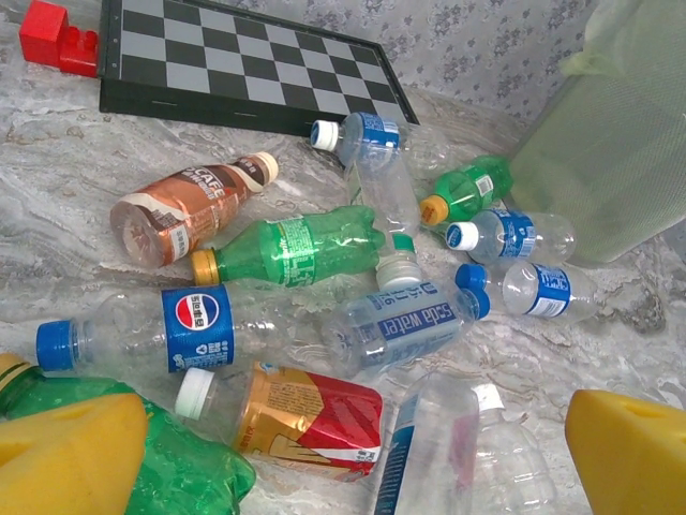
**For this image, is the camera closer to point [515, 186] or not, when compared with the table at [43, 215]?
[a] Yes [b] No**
b

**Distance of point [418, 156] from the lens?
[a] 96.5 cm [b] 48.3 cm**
b

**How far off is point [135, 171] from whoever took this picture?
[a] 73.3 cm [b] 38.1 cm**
b

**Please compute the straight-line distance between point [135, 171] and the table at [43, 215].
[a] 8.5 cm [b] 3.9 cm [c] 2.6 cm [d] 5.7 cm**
a

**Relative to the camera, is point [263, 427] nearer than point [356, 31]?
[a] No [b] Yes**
b

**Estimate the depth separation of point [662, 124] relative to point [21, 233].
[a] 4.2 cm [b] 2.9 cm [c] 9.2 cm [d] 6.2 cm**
c

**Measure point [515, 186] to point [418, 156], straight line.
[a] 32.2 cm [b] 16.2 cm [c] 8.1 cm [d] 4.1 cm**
b

